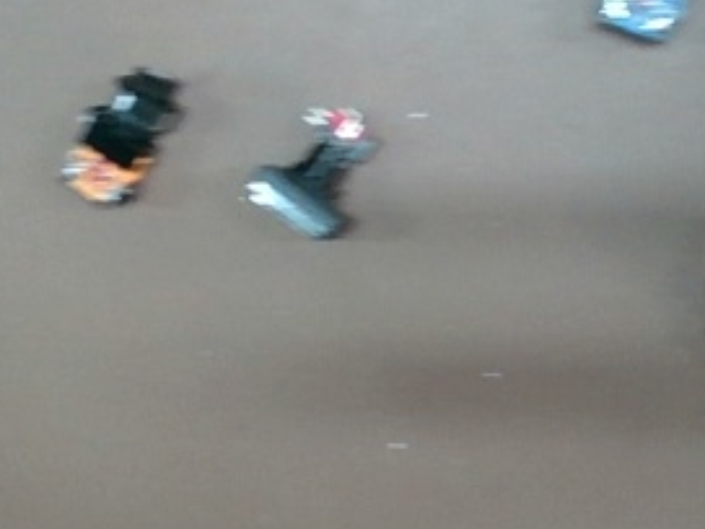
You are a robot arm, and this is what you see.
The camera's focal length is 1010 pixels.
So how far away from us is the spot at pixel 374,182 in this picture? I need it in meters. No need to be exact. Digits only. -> 0.54
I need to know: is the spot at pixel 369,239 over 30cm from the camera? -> Yes.
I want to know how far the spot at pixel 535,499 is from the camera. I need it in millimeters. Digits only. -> 558
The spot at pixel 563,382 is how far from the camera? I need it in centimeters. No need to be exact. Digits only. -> 54
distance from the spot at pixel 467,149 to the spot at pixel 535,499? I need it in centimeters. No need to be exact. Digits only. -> 20
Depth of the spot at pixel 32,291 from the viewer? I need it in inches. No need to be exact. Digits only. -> 23
